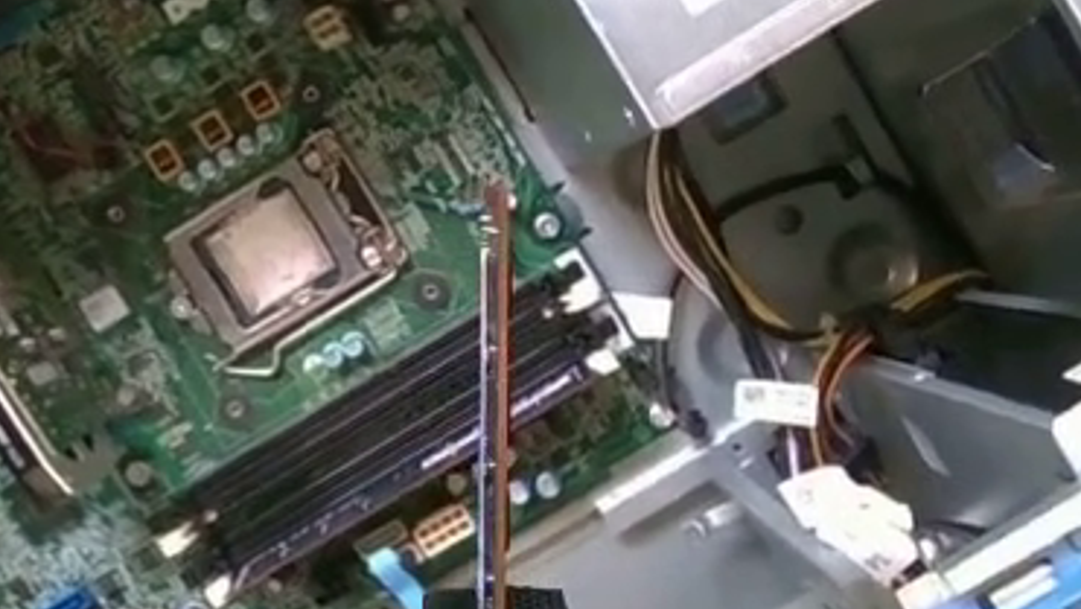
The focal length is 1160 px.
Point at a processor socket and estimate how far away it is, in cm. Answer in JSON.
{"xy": [292, 246], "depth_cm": 37.4}
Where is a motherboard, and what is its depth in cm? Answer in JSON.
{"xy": [112, 266], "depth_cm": 38.0}
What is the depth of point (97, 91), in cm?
37.7
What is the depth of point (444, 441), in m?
0.370
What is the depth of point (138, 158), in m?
0.378
